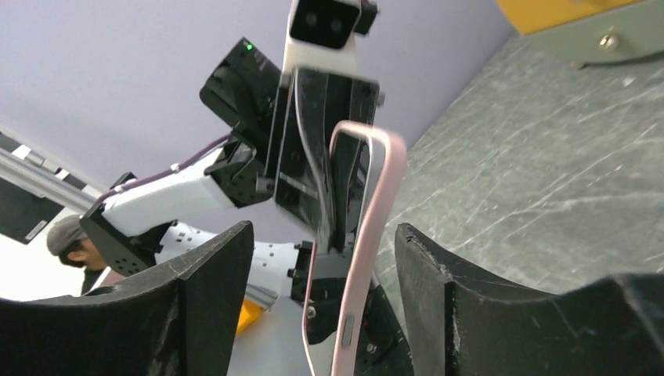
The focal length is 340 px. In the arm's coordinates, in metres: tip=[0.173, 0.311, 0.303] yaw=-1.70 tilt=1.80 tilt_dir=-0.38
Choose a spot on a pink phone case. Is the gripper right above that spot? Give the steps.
Pink phone case: at (367, 133)
Spot straight below the gripper: (352, 249)
Gap right in the image ≈ 0.037 m
Gap up in the image ≈ 0.034 m
Image right, in the arm's axes = (cos(yaw), sin(yaw)) = (cos(-1.70), sin(-1.70)) = (-0.129, -0.992)
Image up, in the arm's axes = (-sin(yaw), cos(yaw)) = (0.992, -0.129)
Move = gap right × image right + gap up × image up = 0.037 × (-0.129, -0.992) + 0.034 × (0.992, -0.129) = (0.029, -0.041) m
Goal = tip + move = (0.173, 0.311) + (0.029, -0.041) = (0.202, 0.270) m
Distance to move = √(0.029² + (-0.041)²) = 0.050 m
Lined up (within 0.02 m)? 0.050 ≥ 0.02, so no
